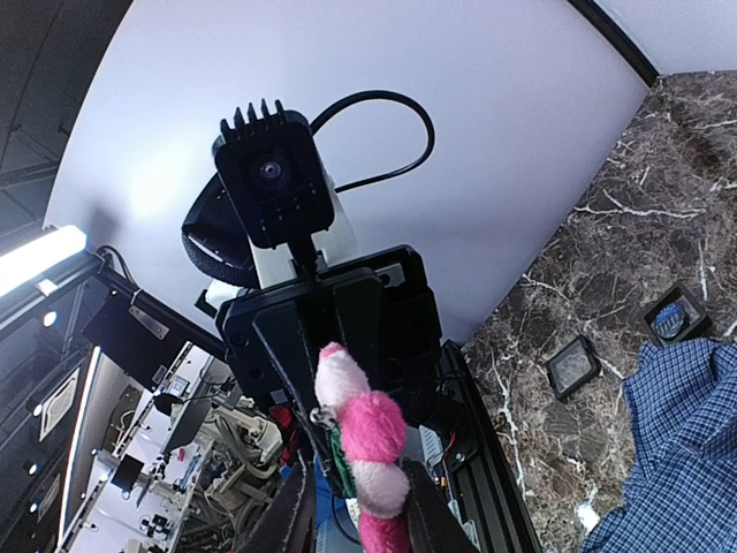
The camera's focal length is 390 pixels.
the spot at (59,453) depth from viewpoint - 385.6 centimetres
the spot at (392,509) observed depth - 7.5 centimetres
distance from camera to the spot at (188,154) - 66.7 centimetres
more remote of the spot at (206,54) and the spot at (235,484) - The spot at (235,484)
